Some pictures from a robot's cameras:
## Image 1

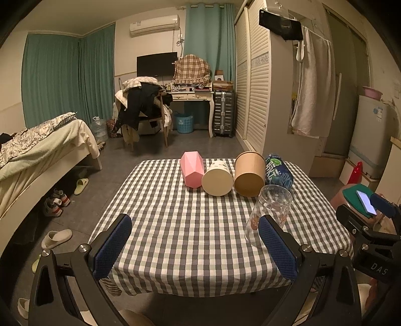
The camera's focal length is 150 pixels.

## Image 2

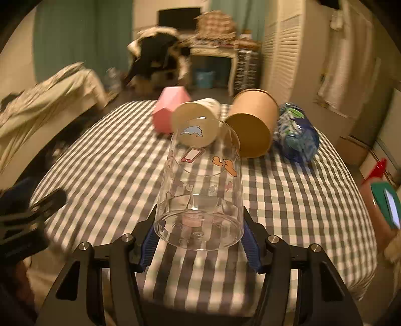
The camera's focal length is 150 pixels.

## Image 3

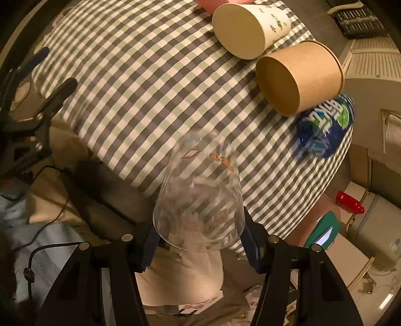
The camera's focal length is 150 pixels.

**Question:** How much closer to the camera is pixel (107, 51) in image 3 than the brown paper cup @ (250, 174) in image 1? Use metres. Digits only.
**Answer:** 0.201

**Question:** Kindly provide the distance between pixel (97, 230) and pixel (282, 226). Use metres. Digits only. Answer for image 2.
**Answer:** 0.198

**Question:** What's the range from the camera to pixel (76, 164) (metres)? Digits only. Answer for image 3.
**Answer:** 0.492

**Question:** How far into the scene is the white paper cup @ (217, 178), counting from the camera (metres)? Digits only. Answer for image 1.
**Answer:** 0.343

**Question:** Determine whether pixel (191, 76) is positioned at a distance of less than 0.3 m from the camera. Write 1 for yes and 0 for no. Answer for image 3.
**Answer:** 1

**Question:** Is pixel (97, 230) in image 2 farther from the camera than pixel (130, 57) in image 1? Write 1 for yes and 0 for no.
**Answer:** 0

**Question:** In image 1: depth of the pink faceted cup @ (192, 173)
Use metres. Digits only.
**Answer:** 0.364

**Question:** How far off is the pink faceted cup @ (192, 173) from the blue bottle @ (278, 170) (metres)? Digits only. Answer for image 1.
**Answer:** 0.212

